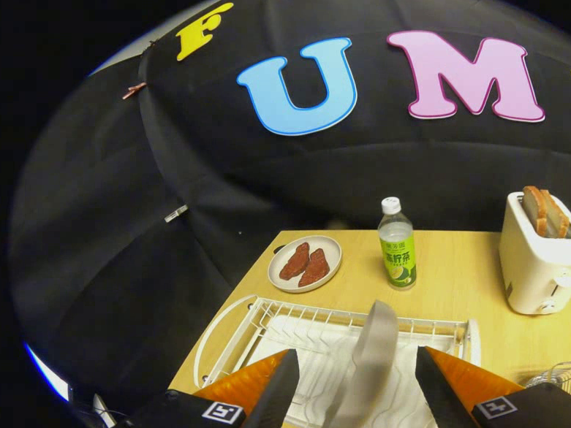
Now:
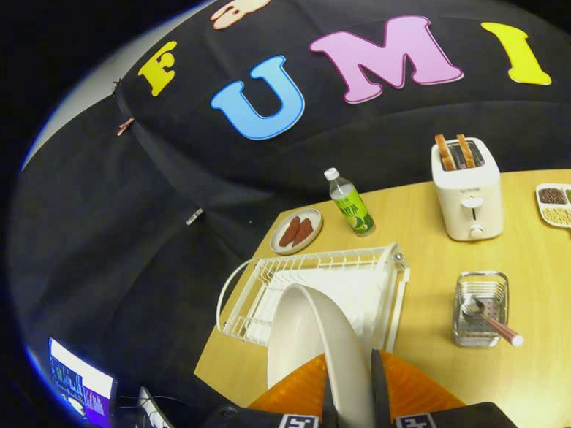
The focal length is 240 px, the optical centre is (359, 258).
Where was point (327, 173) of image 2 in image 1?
[387, 204]
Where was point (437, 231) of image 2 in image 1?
[494, 298]
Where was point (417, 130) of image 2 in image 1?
[476, 167]
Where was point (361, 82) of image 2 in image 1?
[436, 95]
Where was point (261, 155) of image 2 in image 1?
[277, 155]
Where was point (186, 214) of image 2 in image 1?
[166, 208]
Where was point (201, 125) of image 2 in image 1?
[216, 102]
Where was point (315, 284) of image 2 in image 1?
[338, 349]
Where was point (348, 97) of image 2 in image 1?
[413, 109]
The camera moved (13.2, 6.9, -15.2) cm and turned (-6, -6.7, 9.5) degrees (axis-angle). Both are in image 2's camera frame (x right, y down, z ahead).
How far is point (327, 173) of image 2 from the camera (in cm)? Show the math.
Match in image 1: (387, 204)
Lens distortion: too large to triangulate
Estimated depth ≈ 49.3 cm
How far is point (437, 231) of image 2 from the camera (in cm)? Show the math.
Match in image 1: (494, 298)
Lens distortion: too large to triangulate
Estimated depth ≈ 52.9 cm
